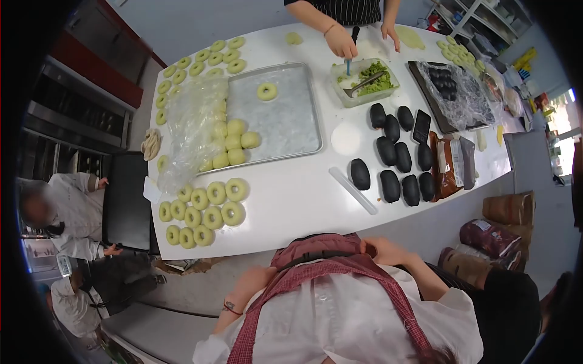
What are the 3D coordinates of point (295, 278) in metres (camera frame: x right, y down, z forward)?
(-0.011, 0.159, 0.285)

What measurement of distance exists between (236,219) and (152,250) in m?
0.62

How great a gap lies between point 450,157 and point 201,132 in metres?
0.94

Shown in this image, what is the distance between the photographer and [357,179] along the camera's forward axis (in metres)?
0.59

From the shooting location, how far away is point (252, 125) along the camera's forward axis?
0.66 meters

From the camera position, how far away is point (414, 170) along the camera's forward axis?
2.068ft

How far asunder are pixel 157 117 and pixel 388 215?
107.4cm

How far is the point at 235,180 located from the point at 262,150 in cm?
14.1

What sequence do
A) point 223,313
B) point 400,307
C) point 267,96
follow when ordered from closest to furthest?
1. point 400,307
2. point 223,313
3. point 267,96

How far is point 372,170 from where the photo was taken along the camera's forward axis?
0.63 metres

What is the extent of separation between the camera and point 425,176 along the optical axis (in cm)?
61.4

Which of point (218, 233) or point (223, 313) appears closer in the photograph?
point (223, 313)

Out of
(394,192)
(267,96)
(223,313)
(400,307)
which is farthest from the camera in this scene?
(267,96)

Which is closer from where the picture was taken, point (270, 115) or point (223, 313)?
point (223, 313)

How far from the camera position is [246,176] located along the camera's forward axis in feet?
2.10

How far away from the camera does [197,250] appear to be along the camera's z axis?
2.001 ft

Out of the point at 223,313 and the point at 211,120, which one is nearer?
the point at 223,313

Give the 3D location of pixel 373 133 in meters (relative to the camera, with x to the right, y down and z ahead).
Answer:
(0.267, -0.191, 0.647)

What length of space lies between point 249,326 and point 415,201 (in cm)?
63.8

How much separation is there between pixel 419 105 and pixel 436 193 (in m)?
0.39

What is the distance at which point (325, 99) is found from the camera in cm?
66.0

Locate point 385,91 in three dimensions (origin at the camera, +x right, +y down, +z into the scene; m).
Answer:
(0.313, -0.348, 0.589)

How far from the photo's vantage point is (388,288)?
0.21 meters
